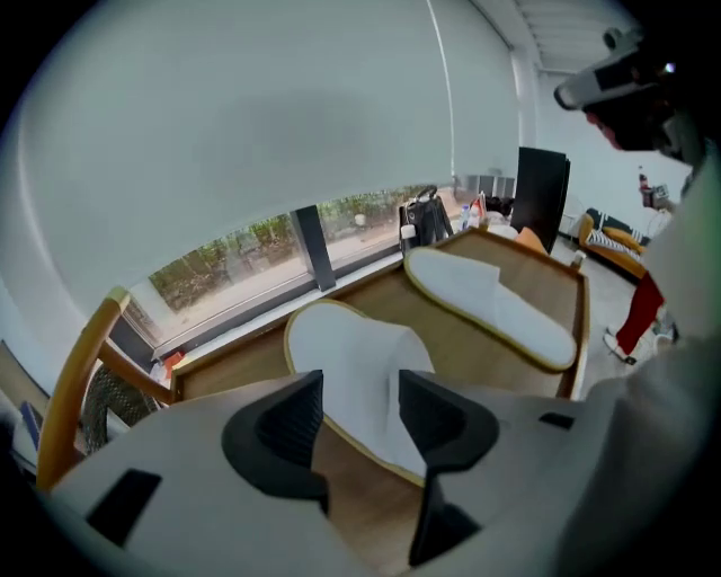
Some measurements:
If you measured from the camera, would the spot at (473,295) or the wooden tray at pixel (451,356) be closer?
the wooden tray at pixel (451,356)
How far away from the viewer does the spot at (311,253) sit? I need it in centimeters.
63.2 cm
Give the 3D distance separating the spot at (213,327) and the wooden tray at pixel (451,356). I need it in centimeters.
82.3 cm
